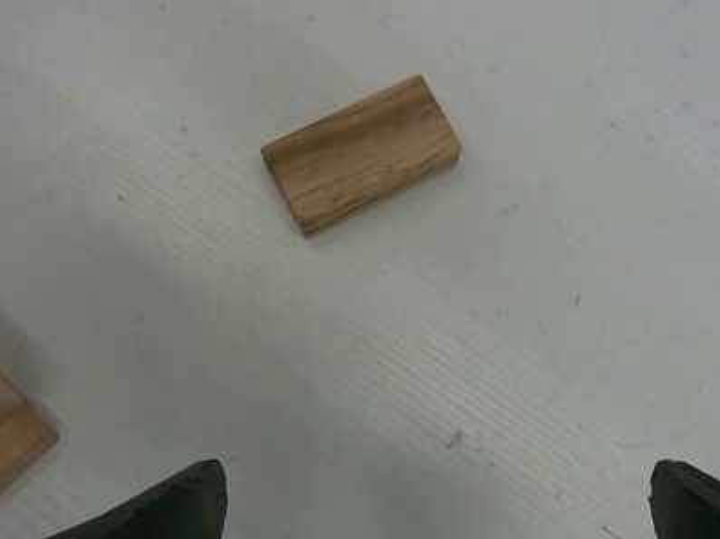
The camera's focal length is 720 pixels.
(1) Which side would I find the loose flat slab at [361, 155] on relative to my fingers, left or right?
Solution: left
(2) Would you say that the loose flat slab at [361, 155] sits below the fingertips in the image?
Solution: no
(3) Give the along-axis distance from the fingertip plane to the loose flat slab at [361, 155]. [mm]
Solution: 122
